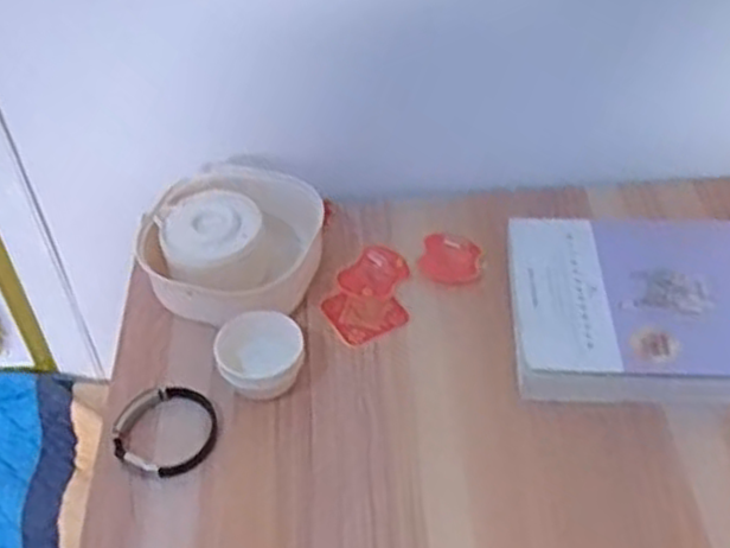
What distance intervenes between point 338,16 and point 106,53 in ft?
0.683

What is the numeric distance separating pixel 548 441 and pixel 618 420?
2.13 inches

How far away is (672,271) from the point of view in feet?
2.194

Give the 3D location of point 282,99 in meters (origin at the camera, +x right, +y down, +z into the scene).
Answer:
(-0.079, -0.168, 0.839)

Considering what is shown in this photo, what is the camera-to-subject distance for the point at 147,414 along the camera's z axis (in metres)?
0.616

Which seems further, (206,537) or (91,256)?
(91,256)

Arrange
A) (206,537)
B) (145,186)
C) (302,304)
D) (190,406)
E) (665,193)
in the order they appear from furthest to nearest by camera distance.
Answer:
1. (145,186)
2. (665,193)
3. (302,304)
4. (190,406)
5. (206,537)

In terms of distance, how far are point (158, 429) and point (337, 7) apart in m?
0.383

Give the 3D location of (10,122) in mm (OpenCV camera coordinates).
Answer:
(-306, -130, 757)

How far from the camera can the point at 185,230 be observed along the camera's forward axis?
0.670m

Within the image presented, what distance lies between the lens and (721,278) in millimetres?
660

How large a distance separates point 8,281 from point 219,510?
427 millimetres

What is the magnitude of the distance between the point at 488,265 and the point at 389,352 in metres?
0.118

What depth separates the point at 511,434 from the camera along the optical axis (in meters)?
0.591

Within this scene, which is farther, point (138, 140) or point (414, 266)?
point (138, 140)

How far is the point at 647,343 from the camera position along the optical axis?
61.2 cm

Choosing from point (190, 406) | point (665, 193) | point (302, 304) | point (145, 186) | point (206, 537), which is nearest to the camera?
point (206, 537)

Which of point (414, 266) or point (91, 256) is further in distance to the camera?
point (91, 256)

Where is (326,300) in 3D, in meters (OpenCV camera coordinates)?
(-0.030, 0.021, 0.690)

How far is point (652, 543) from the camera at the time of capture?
21.04 inches

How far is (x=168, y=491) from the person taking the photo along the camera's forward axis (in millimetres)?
574

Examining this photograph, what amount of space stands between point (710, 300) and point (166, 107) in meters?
0.515

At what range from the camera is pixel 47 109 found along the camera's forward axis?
77.3 centimetres
